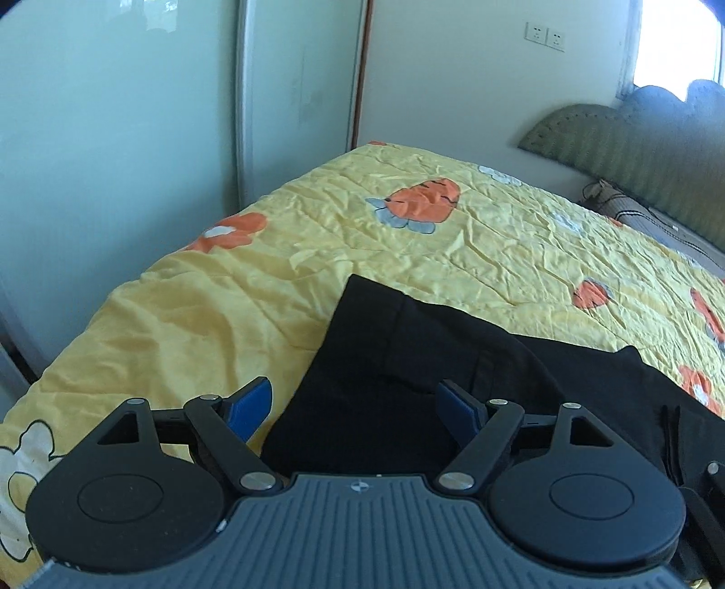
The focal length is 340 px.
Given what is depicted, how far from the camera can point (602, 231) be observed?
1.744ft

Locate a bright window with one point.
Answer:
(675, 41)

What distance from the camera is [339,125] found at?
1298 mm

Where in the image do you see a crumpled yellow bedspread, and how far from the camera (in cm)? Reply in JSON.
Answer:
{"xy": [453, 244], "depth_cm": 37.8}

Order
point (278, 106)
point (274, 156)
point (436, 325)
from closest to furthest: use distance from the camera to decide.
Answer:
point (436, 325) → point (278, 106) → point (274, 156)

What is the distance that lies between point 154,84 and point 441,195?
615 mm

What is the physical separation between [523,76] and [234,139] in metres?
1.151

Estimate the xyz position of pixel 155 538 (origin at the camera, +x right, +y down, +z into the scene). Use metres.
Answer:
(-0.034, 0.039, 0.039)

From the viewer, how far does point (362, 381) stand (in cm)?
20.8

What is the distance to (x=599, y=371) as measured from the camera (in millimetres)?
230

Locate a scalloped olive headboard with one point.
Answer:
(643, 135)

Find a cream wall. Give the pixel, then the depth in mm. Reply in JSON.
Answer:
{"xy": [453, 81], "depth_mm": 1164}

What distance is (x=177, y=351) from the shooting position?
8.14 inches

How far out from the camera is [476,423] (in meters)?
0.101

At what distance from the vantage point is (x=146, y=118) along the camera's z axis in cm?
51.5

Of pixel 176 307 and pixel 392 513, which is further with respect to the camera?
pixel 176 307

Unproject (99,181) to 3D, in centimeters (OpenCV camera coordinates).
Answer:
(-49.7, -23.6, 47.7)

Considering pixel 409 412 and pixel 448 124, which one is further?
pixel 448 124

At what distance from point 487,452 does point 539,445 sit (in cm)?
2.4

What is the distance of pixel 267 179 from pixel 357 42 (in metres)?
0.805

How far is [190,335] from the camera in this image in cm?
22.3
